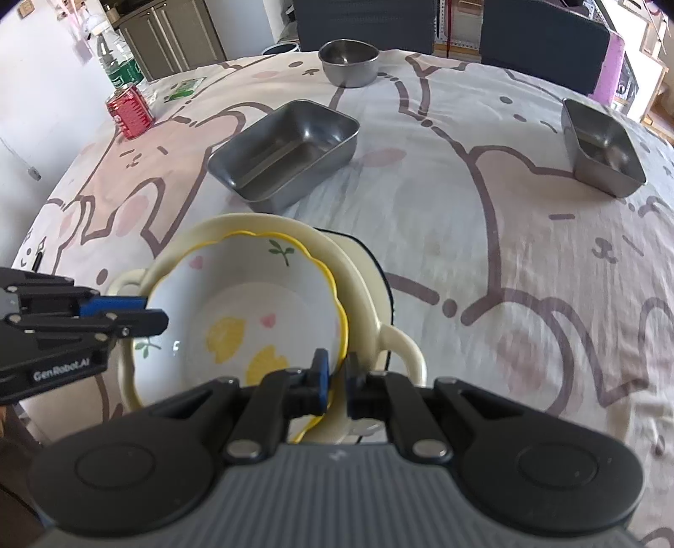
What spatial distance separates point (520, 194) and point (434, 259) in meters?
0.127

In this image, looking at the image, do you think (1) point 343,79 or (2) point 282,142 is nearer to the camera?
(2) point 282,142

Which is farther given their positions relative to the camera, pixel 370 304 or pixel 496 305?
pixel 496 305

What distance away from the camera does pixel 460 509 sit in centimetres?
3.9

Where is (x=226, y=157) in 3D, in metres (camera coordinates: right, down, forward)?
(-0.113, -0.132, 0.286)

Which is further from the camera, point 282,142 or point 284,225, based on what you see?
point 282,142

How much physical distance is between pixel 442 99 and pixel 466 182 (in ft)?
0.515

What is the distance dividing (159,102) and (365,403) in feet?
2.132

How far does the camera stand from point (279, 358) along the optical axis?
17.3cm

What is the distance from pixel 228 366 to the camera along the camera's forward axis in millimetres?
179

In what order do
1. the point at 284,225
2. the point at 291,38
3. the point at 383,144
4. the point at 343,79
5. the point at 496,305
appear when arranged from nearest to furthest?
1. the point at 284,225
2. the point at 496,305
3. the point at 383,144
4. the point at 343,79
5. the point at 291,38

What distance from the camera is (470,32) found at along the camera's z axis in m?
1.244

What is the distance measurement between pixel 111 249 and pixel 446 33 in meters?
1.969

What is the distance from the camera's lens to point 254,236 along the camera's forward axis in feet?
0.591

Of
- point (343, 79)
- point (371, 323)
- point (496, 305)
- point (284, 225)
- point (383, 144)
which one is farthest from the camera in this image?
point (343, 79)

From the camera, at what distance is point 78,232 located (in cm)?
33.7

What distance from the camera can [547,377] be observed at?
0.191m

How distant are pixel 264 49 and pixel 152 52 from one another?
1059mm

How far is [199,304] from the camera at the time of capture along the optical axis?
0.192 m

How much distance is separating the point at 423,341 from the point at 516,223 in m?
0.145

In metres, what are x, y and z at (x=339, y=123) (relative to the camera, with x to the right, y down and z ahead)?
(0.003, -0.164, 0.285)

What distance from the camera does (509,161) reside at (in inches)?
11.16

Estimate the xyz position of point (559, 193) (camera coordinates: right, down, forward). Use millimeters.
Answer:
(235, -98, 259)
